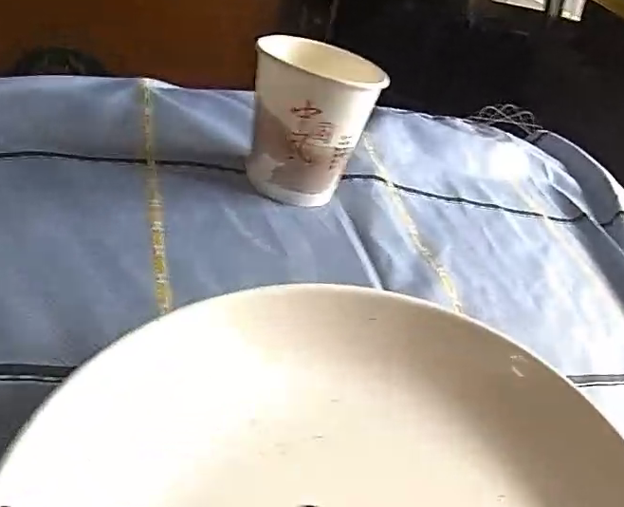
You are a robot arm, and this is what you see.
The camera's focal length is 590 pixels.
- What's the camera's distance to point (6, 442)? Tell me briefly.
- The estimated depth of point (6, 442) from the camera is 16.3cm.
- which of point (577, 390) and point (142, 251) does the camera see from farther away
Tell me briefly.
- Checking point (577, 390) against point (142, 251), the farther from the camera turns out to be point (142, 251).
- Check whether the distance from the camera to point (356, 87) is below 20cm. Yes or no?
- no
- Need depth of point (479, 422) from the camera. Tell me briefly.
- From the viewpoint of this photo, point (479, 422) is 22.7cm away.
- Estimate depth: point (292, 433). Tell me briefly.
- In this image, the depth of point (292, 433) is roughly 19.7cm.
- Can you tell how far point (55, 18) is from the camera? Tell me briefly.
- The camera is separated from point (55, 18) by 95.0cm.
